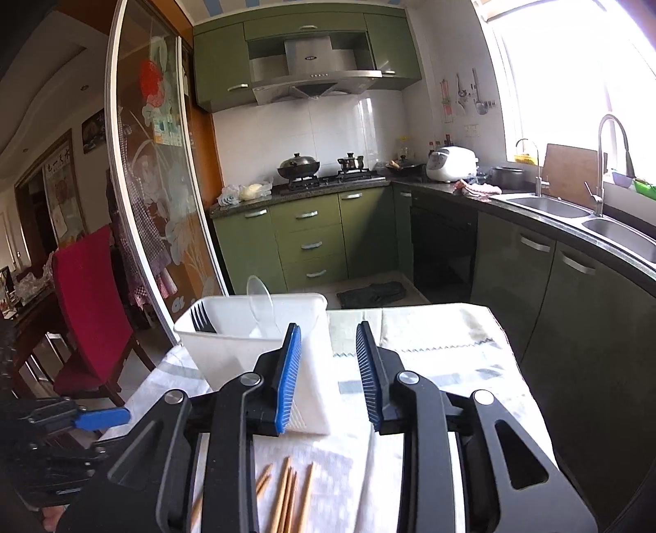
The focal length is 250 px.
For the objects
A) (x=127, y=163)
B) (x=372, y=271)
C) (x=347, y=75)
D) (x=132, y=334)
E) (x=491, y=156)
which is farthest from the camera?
(x=372, y=271)

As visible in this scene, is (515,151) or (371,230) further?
(371,230)

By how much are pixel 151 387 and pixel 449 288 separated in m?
1.307

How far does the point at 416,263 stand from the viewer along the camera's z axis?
156.3 cm

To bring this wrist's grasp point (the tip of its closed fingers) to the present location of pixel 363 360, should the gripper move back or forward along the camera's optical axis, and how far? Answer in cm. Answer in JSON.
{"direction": "back", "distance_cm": 3.0}

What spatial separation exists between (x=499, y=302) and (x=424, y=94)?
1.714 m

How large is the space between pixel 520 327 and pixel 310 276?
1.427 m

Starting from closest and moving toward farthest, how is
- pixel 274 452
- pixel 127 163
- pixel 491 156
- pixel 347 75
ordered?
pixel 274 452 → pixel 127 163 → pixel 491 156 → pixel 347 75

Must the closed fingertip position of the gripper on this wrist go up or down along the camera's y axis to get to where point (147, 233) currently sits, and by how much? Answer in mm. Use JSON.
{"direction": "up", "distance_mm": 187}

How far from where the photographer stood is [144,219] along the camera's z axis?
2.638 ft

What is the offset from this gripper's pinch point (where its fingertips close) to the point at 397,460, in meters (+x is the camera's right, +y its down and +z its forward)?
(0.073, 0.159, 0.069)

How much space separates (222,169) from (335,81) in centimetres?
118.5

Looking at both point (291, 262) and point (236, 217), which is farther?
point (291, 262)

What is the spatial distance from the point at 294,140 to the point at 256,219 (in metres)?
0.850

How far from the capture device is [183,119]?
3.865ft

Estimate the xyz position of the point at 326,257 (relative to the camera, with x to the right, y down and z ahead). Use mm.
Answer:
(8, -94, 1816)

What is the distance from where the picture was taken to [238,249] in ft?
5.528

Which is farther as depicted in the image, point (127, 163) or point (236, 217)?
point (236, 217)

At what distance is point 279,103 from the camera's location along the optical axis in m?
1.786

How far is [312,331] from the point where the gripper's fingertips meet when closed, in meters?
0.049

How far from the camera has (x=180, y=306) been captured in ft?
3.273

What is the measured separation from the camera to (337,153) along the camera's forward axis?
203.2 centimetres

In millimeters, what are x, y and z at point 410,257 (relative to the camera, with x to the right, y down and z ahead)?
(580, -92, 1664)

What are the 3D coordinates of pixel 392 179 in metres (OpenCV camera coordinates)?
(0.468, -0.634, 1.641)

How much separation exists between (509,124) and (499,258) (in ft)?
3.145

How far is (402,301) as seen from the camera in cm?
165.9

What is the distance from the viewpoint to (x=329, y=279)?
189.3 centimetres
